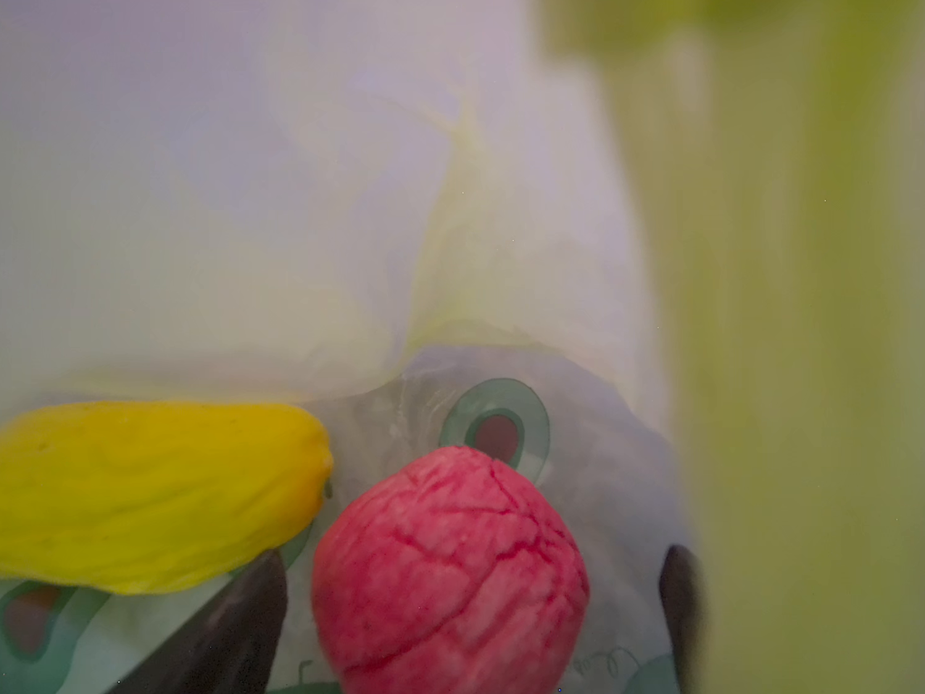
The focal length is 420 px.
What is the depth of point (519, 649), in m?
0.088
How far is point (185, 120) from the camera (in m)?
0.307
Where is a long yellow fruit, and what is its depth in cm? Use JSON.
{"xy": [124, 492], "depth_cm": 11.6}
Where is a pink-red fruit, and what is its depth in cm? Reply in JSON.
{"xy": [451, 583], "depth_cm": 9.2}
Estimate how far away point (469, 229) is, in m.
0.247
